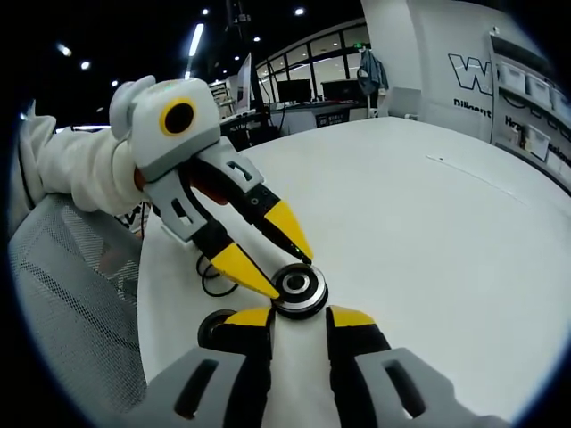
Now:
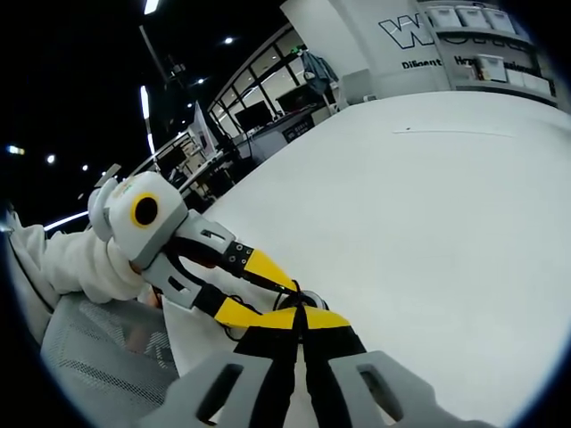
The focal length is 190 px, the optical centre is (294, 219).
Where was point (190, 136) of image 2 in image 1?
[225, 88]
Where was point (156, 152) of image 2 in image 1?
hidden
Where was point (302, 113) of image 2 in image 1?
[342, 106]
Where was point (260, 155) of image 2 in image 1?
[286, 129]
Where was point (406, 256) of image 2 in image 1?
[410, 270]
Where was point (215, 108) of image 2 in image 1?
[261, 69]
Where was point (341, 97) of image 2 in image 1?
[384, 105]
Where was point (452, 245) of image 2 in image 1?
[453, 277]
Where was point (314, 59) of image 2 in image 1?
[373, 60]
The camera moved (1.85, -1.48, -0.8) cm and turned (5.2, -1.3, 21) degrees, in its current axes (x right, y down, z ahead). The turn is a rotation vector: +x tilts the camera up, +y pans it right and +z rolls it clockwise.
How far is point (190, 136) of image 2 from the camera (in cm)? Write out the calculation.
Match in image 1: (225, 88)
Lens distortion: too large to triangulate
Estimated depth ≈ 409.4 cm
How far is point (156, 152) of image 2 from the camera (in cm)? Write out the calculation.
Match in image 1: hidden, so can't triangulate
Estimated depth ≈ 381.7 cm
